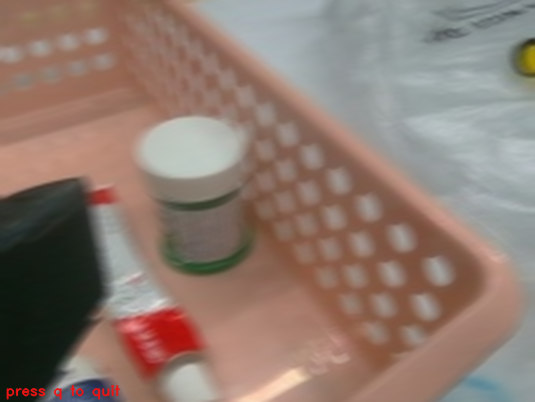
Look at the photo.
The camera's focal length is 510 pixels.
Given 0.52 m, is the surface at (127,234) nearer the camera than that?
Yes.
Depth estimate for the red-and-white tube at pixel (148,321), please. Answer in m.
0.185 m.
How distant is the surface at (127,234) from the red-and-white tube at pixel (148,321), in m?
0.051 m.
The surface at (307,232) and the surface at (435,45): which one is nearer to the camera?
The surface at (307,232).
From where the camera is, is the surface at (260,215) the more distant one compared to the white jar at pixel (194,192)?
Yes.
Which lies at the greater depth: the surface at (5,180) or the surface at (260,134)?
The surface at (5,180).
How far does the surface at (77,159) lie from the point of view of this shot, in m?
0.284 m.
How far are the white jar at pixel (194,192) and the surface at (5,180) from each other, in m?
0.134 m.
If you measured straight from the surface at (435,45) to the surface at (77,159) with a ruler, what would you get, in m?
0.249 m.
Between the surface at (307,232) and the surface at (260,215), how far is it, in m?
0.040 m.
